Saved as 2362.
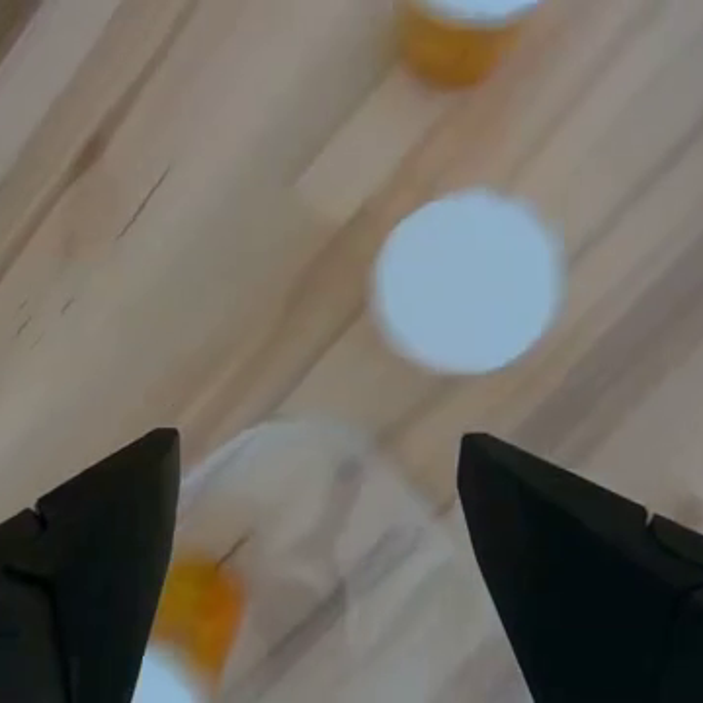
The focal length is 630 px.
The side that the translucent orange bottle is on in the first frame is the right.
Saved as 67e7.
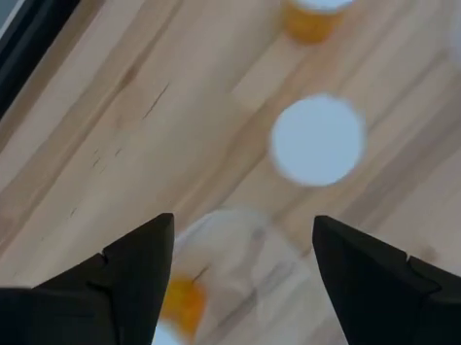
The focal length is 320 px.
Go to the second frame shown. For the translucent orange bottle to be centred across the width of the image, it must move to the left.
